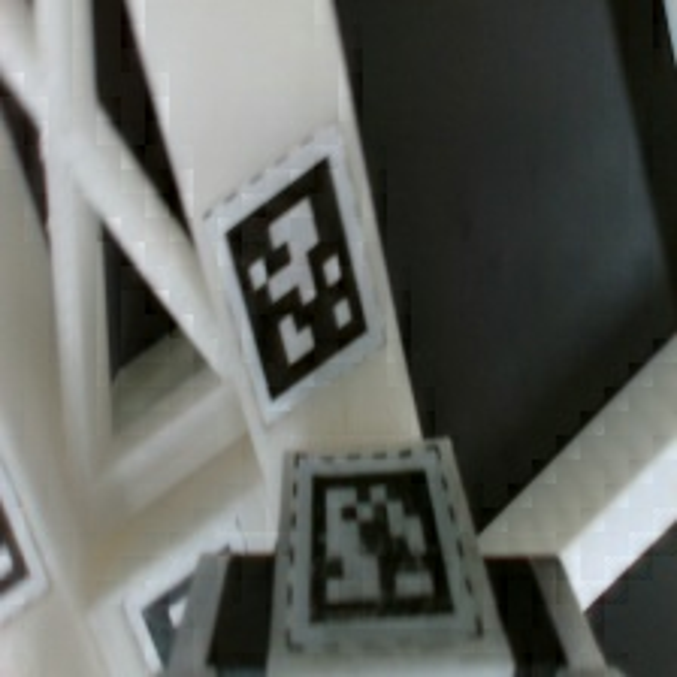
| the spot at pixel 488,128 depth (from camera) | 185 millimeters |
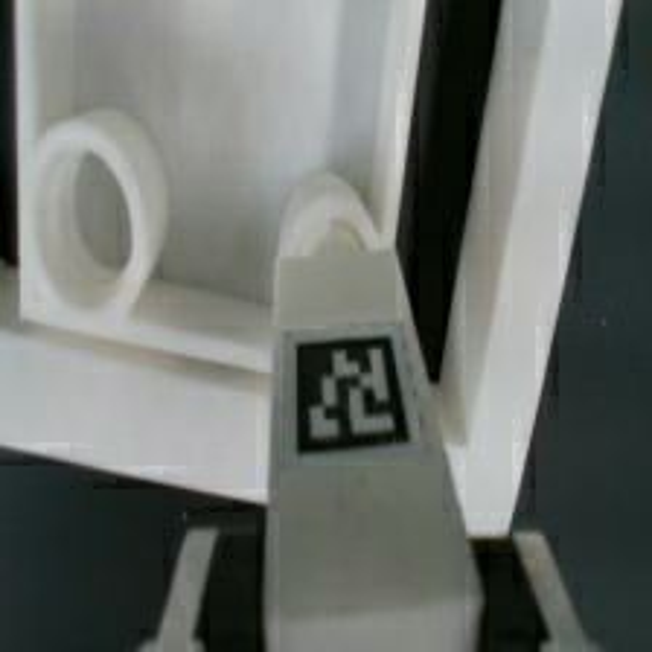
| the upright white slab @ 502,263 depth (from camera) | 134 millimeters |
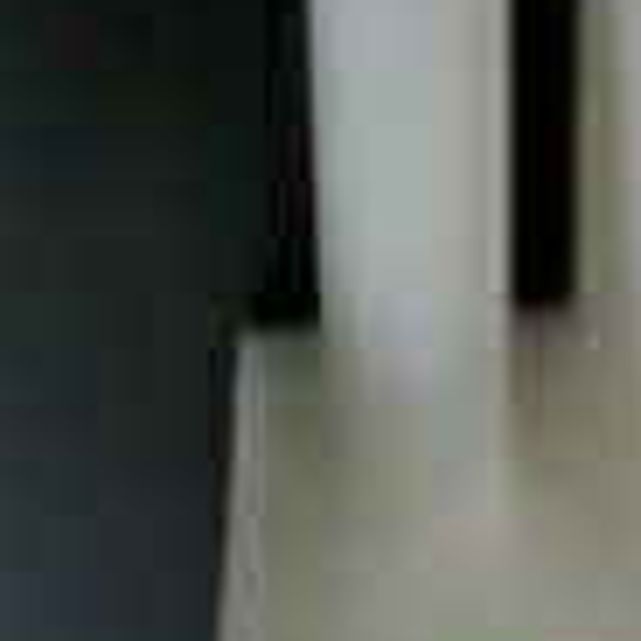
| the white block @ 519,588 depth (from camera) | 79 millimeters |
